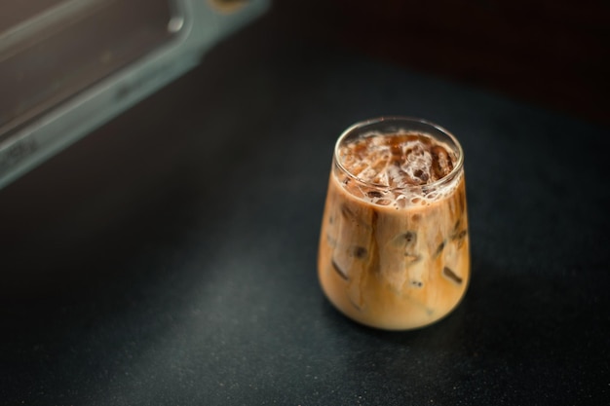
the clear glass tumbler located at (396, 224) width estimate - 7.9 cm
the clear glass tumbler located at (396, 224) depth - 55.8 cm
